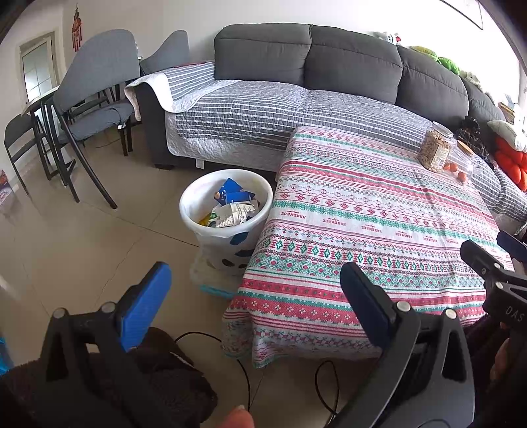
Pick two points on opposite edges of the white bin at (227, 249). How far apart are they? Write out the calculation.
Actual size ≈ 20.8 cm
Opposite edges: (203, 255), (240, 169)
Size in pixels = √((240 - 203)² + (255 - 169)²) = 94 px
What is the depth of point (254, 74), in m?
0.98
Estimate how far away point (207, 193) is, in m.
0.46
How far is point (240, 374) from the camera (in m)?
0.39
